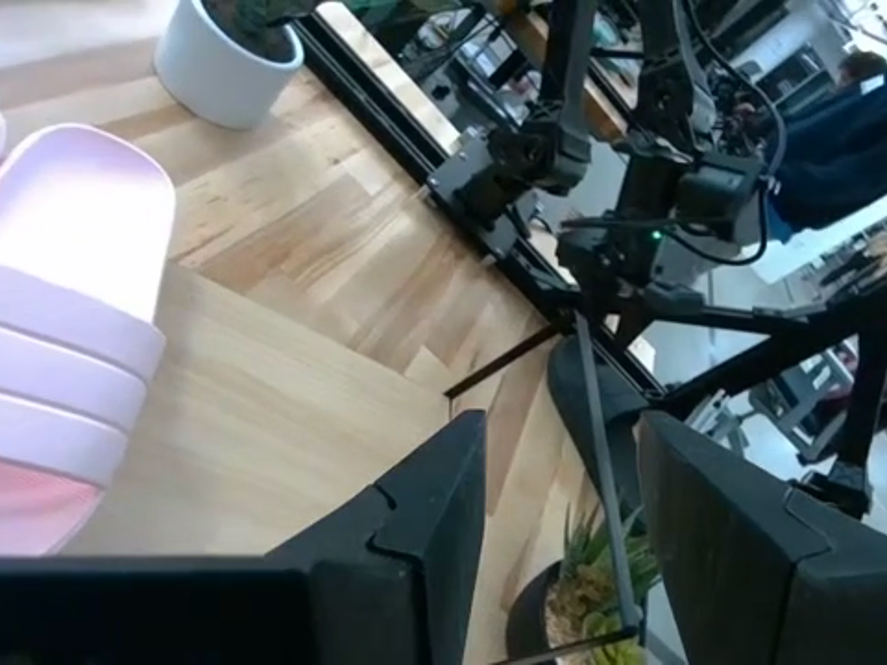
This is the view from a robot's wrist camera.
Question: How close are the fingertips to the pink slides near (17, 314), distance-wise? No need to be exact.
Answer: Around 232 mm, I'd say.

